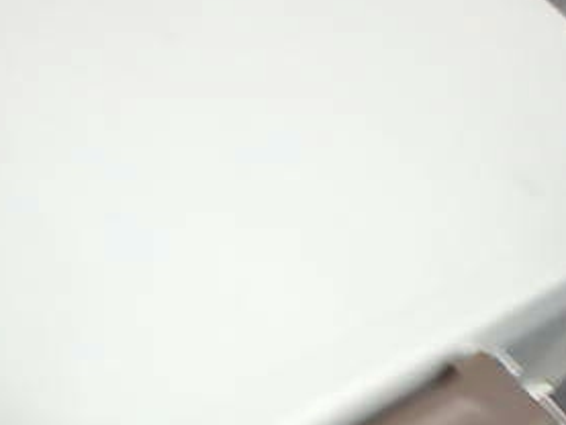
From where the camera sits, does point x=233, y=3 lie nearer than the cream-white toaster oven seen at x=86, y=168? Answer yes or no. no
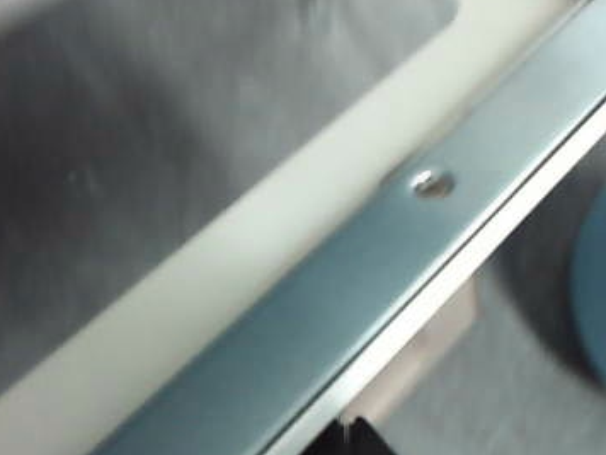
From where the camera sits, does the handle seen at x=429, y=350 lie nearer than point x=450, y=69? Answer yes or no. no
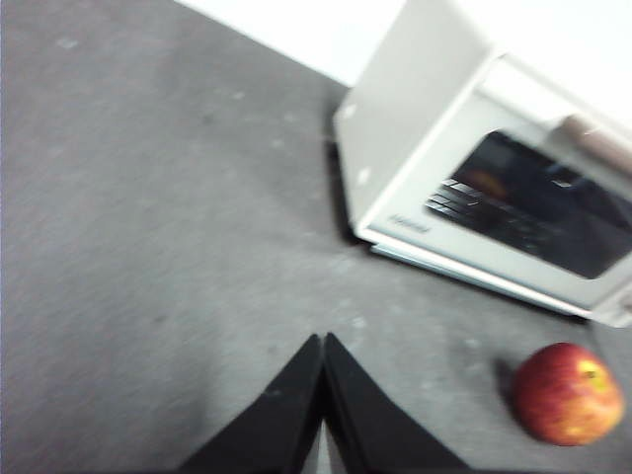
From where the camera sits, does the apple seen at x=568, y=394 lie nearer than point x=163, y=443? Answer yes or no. no
